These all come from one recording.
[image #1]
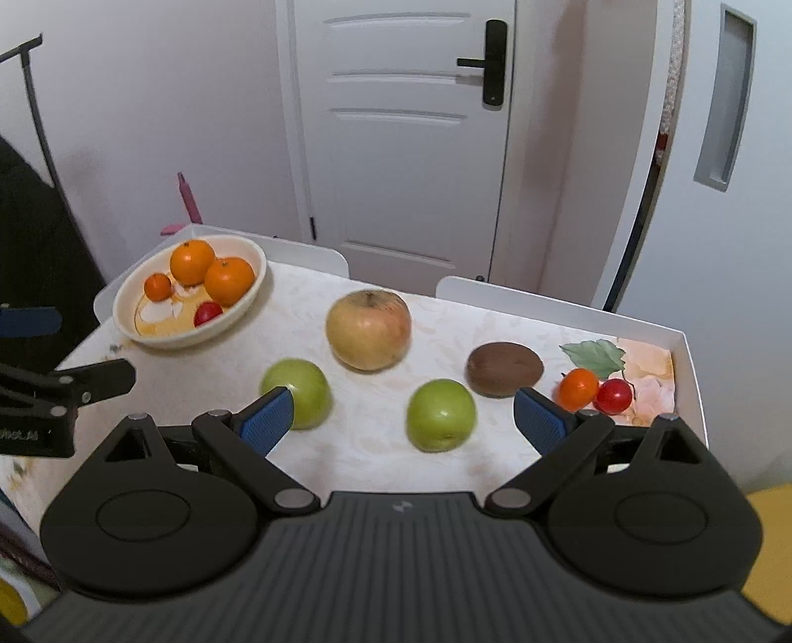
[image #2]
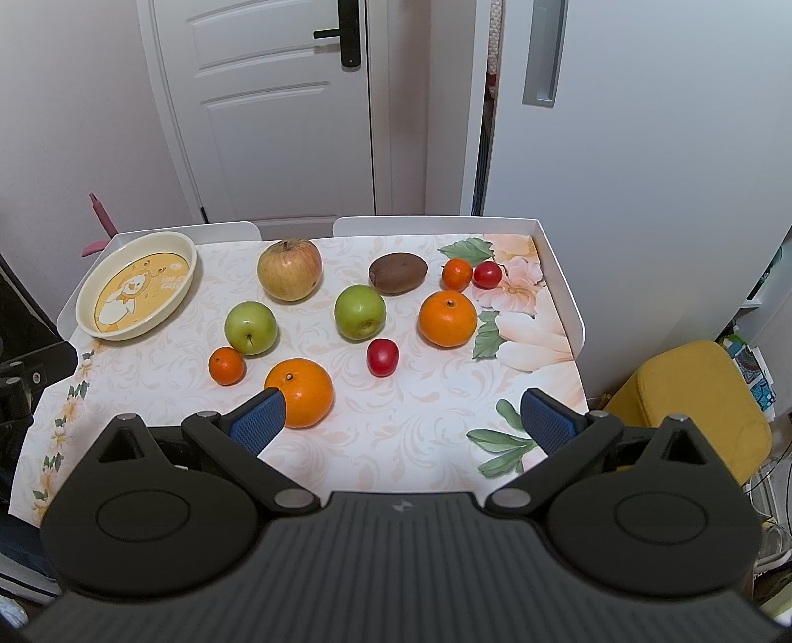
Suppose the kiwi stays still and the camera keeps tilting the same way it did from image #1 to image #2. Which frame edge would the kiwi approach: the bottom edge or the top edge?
the top edge
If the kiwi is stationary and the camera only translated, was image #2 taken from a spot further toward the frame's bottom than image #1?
yes
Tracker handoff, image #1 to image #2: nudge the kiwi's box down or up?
up
